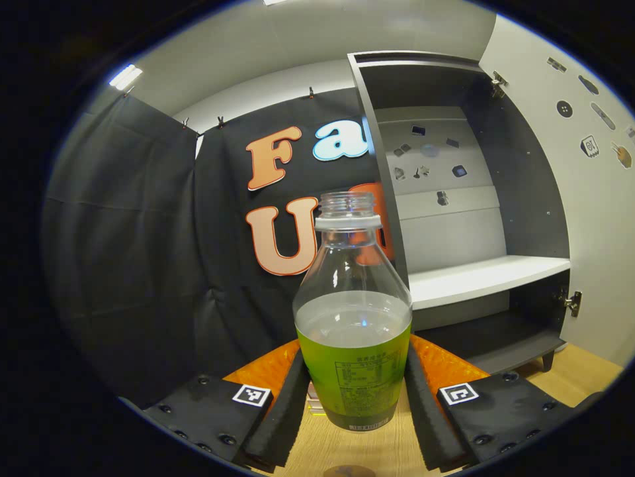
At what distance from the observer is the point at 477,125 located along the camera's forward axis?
0.426m

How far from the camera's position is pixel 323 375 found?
0.303 feet

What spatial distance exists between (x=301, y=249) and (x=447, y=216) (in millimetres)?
510

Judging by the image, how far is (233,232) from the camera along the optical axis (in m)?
0.894

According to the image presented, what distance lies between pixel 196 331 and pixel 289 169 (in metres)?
0.853

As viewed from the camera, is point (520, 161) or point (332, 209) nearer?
point (332, 209)

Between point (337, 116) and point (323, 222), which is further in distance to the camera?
point (337, 116)

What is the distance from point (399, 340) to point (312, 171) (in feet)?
2.616

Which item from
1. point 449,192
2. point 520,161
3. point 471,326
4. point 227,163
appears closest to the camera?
point 520,161

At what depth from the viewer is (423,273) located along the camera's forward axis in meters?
0.466

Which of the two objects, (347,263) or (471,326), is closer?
(347,263)

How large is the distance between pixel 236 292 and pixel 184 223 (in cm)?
42.4

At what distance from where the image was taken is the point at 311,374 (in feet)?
0.334

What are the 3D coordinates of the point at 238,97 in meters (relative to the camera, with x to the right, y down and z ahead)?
(-0.622, -1.107, 1.105)

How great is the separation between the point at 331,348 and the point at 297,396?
0.126 feet

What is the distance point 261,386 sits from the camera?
75 mm

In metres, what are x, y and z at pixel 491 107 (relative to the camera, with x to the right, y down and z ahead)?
(0.440, -0.415, 0.311)

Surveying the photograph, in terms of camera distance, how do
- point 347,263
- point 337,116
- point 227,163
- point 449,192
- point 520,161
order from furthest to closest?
point 227,163 → point 337,116 → point 449,192 → point 520,161 → point 347,263

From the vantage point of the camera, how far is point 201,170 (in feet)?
3.084

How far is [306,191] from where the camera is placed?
2.602 ft

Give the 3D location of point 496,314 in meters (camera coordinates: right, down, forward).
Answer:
(0.486, 0.246, 0.395)

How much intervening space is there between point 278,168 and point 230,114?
72.2 cm

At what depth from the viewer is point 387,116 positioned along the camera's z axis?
1.844ft
